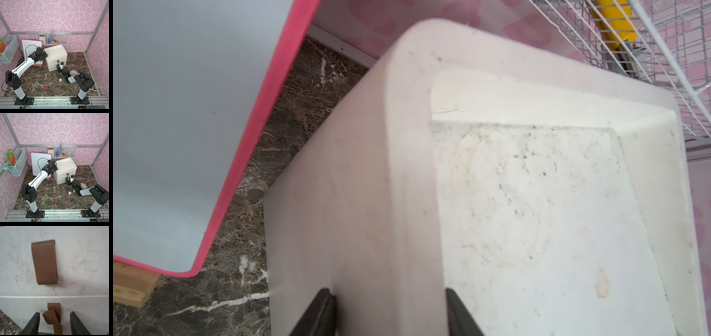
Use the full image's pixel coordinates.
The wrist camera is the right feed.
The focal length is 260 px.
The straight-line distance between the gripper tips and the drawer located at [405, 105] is 69 mm.
